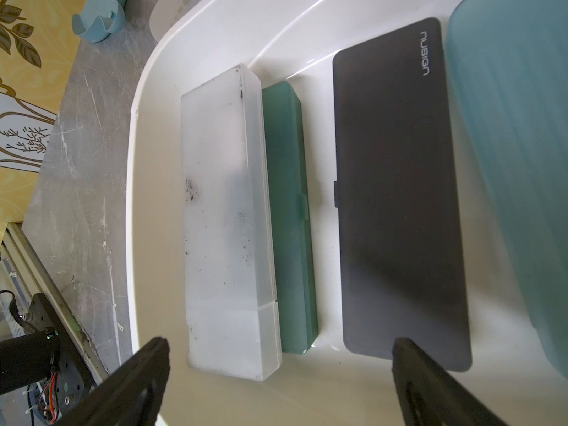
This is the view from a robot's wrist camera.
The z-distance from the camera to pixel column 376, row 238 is 15.6 cm.
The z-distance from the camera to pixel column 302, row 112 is 21.4 cm.
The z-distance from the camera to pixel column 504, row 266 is 14.7 cm.
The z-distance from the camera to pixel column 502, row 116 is 13.8 cm.
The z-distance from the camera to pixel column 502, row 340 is 14.4 cm.
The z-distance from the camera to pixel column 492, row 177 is 13.8 cm.
